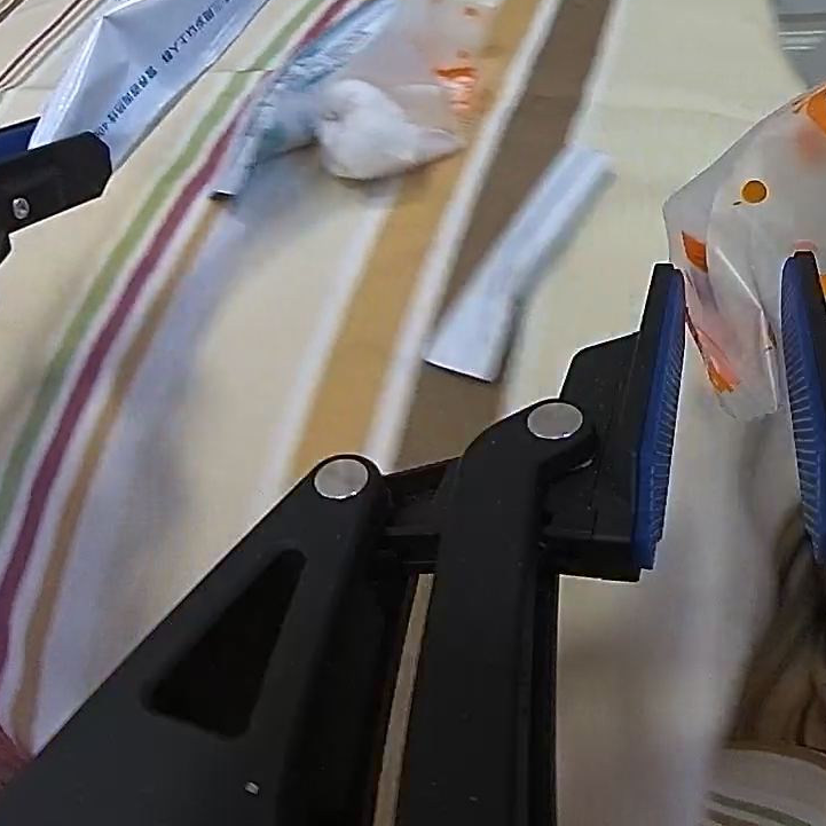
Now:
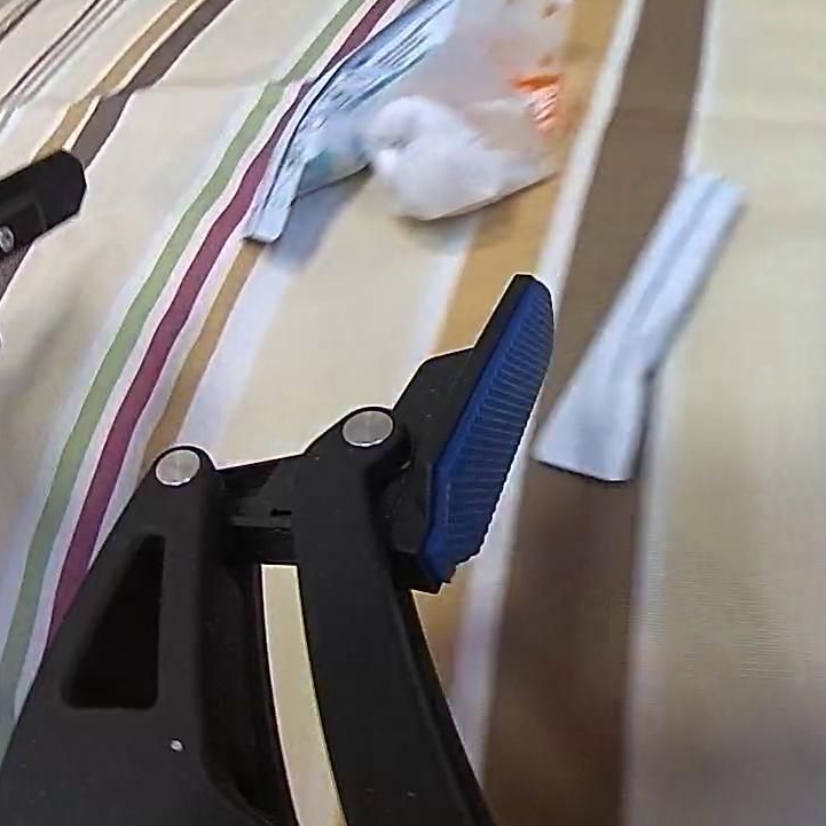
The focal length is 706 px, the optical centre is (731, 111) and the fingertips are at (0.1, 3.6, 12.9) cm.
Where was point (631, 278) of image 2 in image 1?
[511, 226]
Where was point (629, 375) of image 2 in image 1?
[500, 298]
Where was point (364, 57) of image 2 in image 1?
[317, 49]
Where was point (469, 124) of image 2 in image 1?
[395, 103]
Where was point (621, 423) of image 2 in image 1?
[490, 334]
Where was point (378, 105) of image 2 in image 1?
[324, 87]
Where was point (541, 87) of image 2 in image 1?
[458, 76]
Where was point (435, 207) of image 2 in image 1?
[363, 168]
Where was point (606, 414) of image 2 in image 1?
[480, 327]
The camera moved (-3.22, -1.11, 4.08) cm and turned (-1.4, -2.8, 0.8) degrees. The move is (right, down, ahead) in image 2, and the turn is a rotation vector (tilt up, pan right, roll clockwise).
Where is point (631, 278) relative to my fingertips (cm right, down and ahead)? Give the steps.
Same point in image 1: (511, 226)
Lens distortion: too large to triangulate
Estimated depth ≈ 17.7 cm
Right of the camera = (x - centre x) × depth / focal length = (631 - 731) × 17.7 / 706 = -2.5 cm
Down from the camera = (y - centre y) × depth / focal length = (278 - 111) × 17.7 / 706 = 4.2 cm
Offset = (right, down, depth) - fingertips = (-2.5, 4.2, 17.7) - (0.1, 3.6, 12.9) = (-2.6, 0.6, 4.8) cm
Between the fingers? no
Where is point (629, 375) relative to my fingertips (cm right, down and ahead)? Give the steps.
Same point in image 1: (500, 298)
Lens distortion: noticeable, but triangulation still works here
Corrected for the turn = (500, 298) rotated by (1.4, 2.8, -0.8) degrees = (541, 280)
Shift in y = 280 - 375 = -95 px
Pixels from centre = 280 - 111 = 169 px
Depth = (focal length × move down - pixels from centre × move ahead) / shift = (706 × (-1.11) - 169 × 4.08) / (-95) = (-783.66 - 689.52) / (-95) = -1473.18 / (-95) = 15.5 cm
Right of the camera ≈ -2.4 cm
Down from the camera ≈ 6.1 cm
Offset = (right, down, depth) - fingertips = (-2.4, 6.1, 15.5) - (0.1, 3.6, 12.9) = (-2.5, 2.5, 2.6) cm
Between the fingers? no
